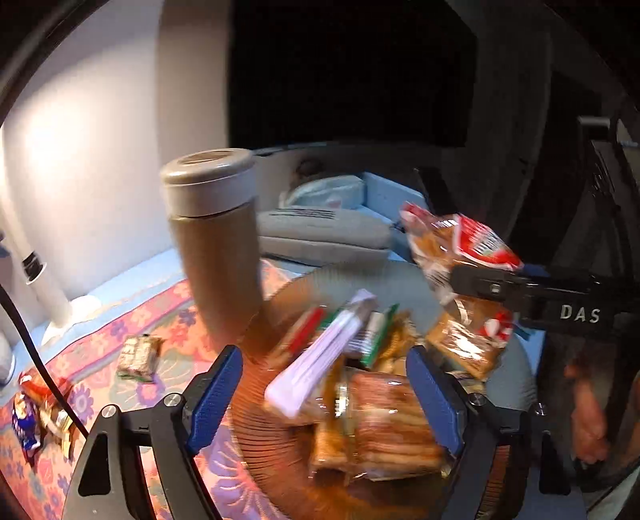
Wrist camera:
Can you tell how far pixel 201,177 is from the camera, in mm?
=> Depth: 121mm.
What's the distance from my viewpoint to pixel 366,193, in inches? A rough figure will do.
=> Looks like 22in.
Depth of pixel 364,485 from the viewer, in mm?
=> 151mm from the camera.
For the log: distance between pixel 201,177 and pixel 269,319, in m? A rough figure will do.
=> Around 0.13m, point to point.
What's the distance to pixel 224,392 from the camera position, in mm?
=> Its depth is about 86mm.
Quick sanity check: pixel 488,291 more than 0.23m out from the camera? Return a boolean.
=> false
